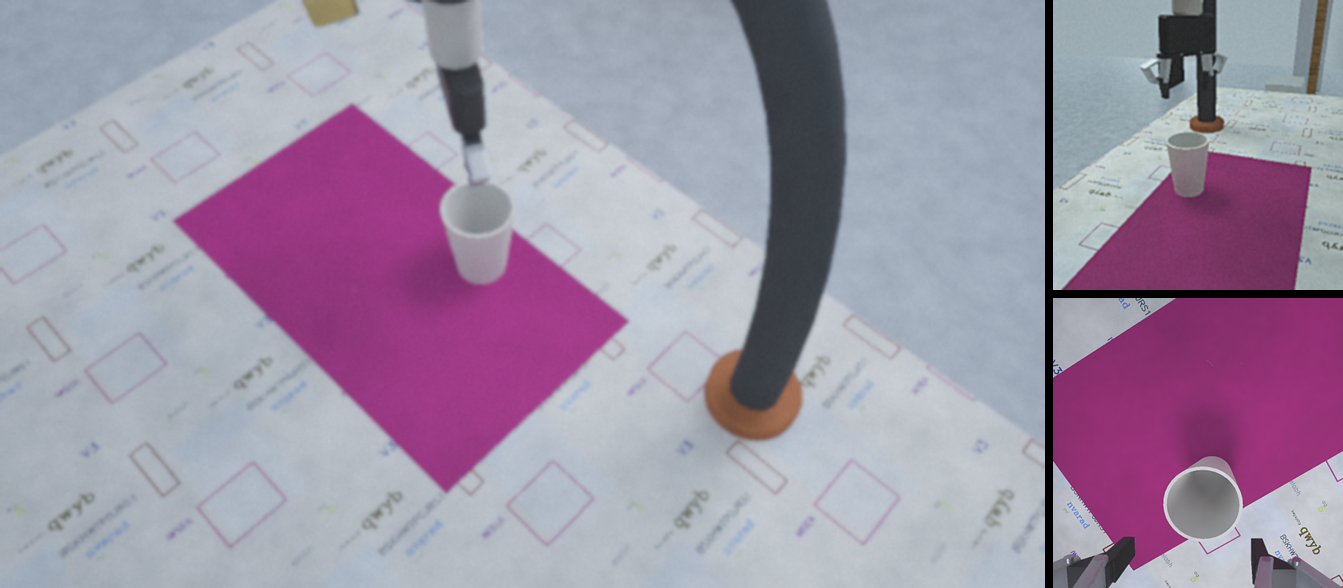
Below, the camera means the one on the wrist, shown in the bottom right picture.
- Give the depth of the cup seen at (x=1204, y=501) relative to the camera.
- Approximately 31.2 cm.
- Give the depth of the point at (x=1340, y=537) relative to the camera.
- Approximately 32.2 cm.
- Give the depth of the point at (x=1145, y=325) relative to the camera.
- Approximately 31.5 cm.
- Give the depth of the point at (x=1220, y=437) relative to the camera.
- Approximately 32.3 cm.
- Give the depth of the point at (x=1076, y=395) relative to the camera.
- Approximately 34.0 cm.
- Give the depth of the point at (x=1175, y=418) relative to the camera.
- Approximately 32.8 cm.
